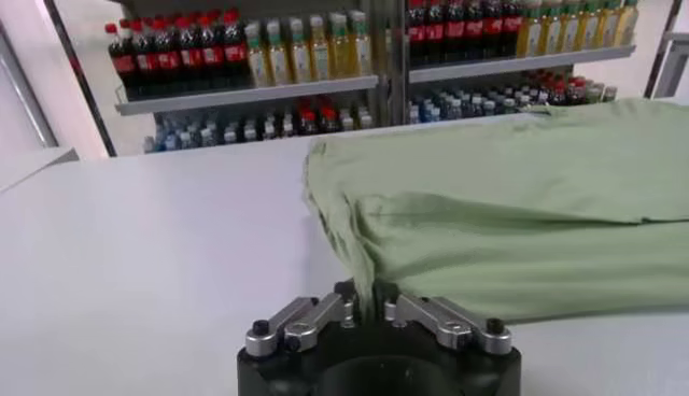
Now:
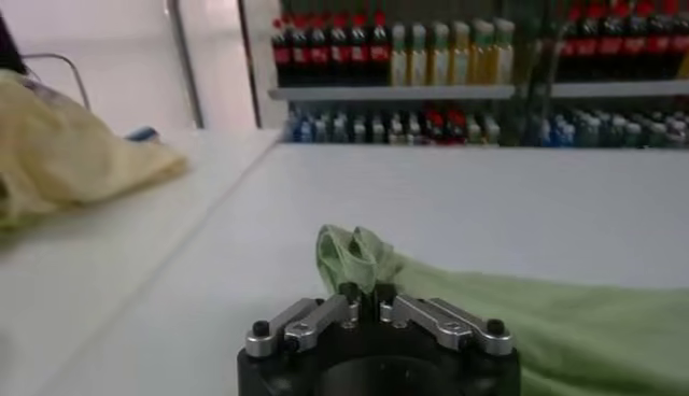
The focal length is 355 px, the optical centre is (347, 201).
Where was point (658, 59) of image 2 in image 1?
[497, 40]
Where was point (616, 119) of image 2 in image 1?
[474, 99]
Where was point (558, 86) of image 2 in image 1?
[415, 72]
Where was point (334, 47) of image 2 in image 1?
[183, 51]
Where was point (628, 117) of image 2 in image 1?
[485, 96]
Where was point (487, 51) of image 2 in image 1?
[345, 43]
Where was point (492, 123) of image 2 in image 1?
[365, 114]
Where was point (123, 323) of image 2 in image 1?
out of view
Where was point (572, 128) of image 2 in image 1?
[438, 111]
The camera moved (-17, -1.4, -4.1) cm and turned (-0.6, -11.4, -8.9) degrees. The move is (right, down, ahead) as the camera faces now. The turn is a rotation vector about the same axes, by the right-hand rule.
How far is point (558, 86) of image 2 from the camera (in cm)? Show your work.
In image 1: (415, 72)
Lens distortion: small
Corrected for the turn = (415, 72) rotated by (0.6, 11.4, 8.9) degrees = (514, 78)
Disparity in x = 514 − 558 = -44 px
Pixels from centre = 514 − 347 = 167 px
Depth = (focal length × move right − pixels from centre × move ahead) ÷ disparity = (355 × (-17) − 167 × (-4.1)) ÷ (-44) = (-6035 − (-684.7)) ÷ (-44) = -5350.3 ÷ (-44) = 121.6 cm
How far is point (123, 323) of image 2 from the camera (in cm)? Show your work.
In image 1: out of view, so can't triangulate
Depth ≈ 26.7 cm
